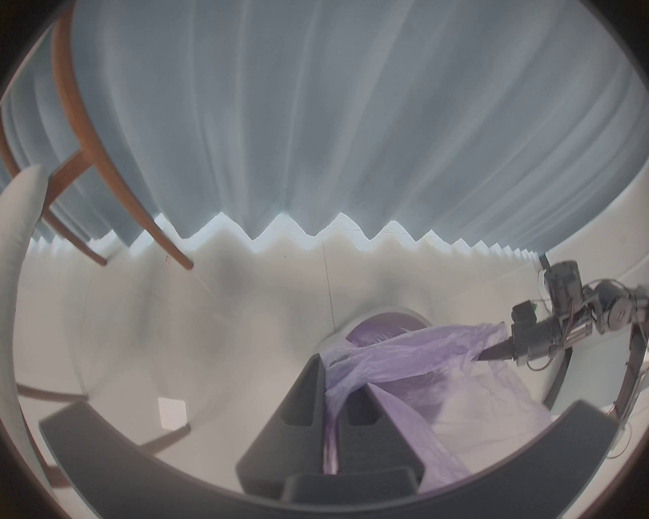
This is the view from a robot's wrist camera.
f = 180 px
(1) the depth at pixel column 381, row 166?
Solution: ~42.7 centimeters
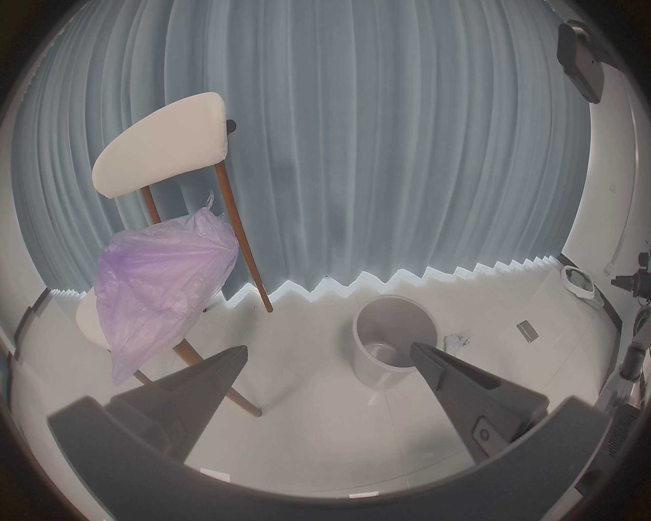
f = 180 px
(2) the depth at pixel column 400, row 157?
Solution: ~53.7 centimeters
